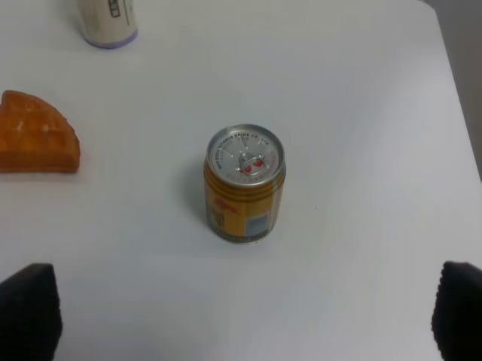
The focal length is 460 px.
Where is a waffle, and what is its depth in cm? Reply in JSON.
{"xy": [39, 142], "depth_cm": 41.0}
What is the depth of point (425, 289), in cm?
38.3
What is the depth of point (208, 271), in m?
0.38
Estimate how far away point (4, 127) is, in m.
0.41
